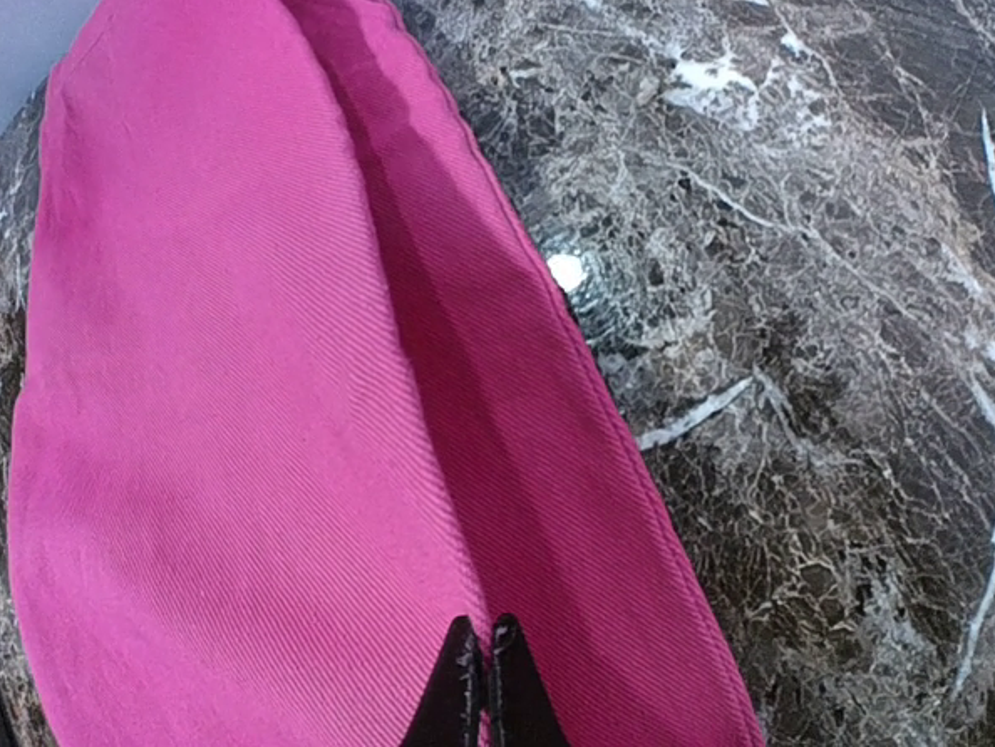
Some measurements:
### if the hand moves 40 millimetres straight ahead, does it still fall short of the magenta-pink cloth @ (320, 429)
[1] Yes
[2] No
[1] Yes

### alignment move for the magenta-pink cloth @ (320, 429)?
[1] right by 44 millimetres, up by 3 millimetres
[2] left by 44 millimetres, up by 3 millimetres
[2] left by 44 millimetres, up by 3 millimetres

